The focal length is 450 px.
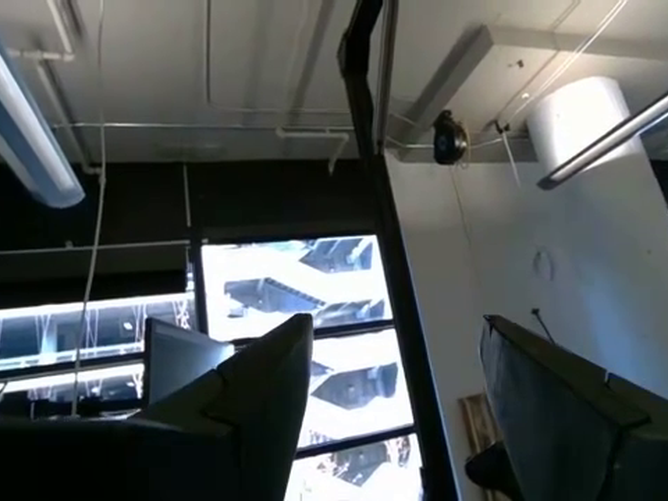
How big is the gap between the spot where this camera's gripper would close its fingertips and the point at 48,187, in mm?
2391

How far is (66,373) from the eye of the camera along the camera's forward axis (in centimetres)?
293.9

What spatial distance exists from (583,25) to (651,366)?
2345 millimetres

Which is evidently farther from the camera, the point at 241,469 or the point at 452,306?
the point at 452,306

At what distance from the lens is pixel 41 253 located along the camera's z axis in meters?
3.088

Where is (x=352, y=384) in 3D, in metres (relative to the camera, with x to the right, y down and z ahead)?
(0.152, 1.062, 3.550)

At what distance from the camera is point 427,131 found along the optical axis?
141.83 inches

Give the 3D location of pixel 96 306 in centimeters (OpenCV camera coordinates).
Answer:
(-163.9, 39.0, 317.2)

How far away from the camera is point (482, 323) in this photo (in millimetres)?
3420

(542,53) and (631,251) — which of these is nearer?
(542,53)

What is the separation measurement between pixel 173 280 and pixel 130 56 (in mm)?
1517

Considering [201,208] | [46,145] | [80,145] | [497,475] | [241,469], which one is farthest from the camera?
[201,208]

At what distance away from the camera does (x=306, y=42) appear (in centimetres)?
267.1

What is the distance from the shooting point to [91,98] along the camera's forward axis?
9.247 feet

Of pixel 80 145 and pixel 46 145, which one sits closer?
pixel 46 145

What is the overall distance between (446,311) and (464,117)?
1510 mm

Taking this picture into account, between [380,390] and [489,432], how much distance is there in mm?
868

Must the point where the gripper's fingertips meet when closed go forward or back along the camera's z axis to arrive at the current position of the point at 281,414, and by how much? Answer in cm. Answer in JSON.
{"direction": "back", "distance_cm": 3.0}

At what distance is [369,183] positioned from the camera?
800 mm

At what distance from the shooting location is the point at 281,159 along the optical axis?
12.530 feet

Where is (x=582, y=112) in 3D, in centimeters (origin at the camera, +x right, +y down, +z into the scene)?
(183.6, -102.4, 323.8)

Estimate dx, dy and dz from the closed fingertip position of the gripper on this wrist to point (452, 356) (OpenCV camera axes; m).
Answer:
(0.889, 0.786, 3.258)

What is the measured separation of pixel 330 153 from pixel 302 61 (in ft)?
3.556

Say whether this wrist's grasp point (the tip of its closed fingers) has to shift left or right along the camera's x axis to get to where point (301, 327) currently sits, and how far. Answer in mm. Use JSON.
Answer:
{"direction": "left", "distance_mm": 22}

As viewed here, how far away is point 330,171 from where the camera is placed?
3934 millimetres

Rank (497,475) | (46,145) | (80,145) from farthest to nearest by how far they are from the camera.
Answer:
(80,145), (46,145), (497,475)

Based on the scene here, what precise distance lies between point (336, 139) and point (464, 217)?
120.7cm
